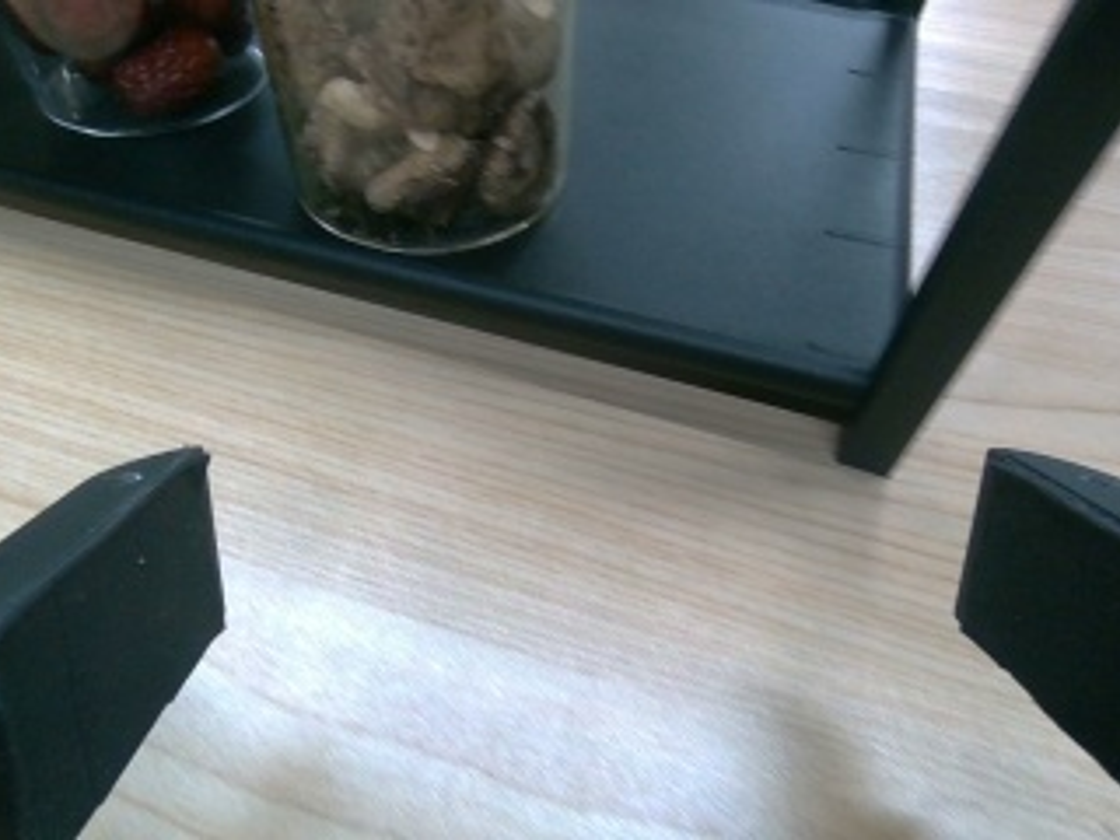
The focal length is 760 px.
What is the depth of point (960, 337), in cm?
11.7
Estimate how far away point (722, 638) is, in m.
0.121
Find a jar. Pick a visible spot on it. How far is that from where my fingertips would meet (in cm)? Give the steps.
Where the fingertips would meet: at (583, 463), depth ≈ 11.2 cm
Jar: at (418, 82), depth ≈ 14.2 cm
Ahead = object depth − fingertip depth = 14.2 − 11.2 = 3.0 cm
Right of the fingertips ≈ -2.8 cm
Down from the fingertips ≈ -7.0 cm
Distance = √(ahead² + right² + down²) = √(3.0² + (-2.8)² + (-7.0)²) = 8.1 cm
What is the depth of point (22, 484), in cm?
13.7
